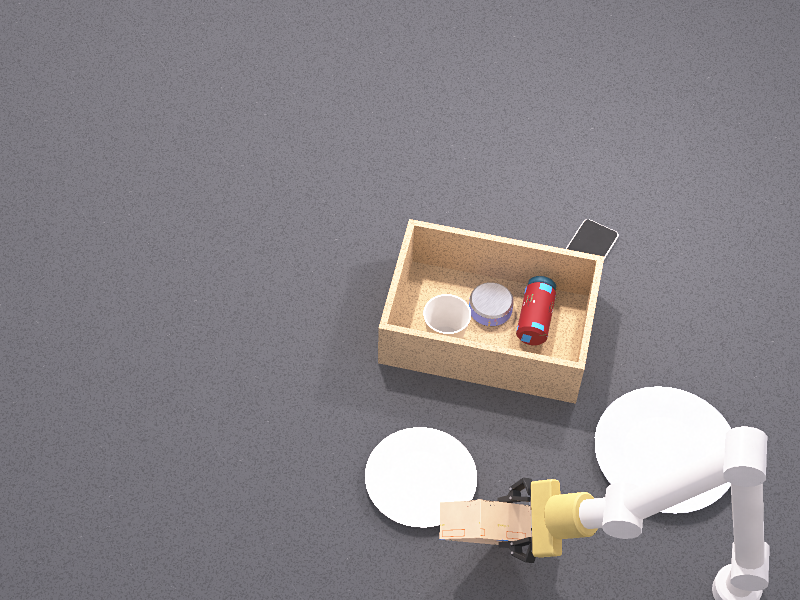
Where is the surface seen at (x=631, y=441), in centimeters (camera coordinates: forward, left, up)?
(264.0, -42.5, -26.0)

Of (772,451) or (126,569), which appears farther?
(772,451)

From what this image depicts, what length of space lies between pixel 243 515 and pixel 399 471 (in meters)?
0.289

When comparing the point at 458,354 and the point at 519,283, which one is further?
the point at 519,283

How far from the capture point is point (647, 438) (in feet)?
8.676

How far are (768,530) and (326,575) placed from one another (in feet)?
2.576

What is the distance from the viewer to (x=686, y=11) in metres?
3.291

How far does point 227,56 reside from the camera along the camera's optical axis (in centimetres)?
317.4

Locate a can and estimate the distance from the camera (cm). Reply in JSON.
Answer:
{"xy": [491, 304], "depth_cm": 276.5}

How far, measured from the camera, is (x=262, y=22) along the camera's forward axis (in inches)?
127.42

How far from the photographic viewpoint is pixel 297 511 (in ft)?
8.354

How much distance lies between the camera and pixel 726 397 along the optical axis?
8.871ft

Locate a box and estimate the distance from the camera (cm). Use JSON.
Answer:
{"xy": [484, 521], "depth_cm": 234.7}

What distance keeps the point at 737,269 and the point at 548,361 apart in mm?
522

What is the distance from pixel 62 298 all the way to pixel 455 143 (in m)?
0.877

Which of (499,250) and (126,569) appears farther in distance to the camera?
(499,250)

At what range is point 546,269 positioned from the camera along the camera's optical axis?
2.787 metres

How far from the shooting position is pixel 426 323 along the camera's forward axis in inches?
105.34

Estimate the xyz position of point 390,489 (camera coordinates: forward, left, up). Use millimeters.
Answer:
(2571, 17, -339)
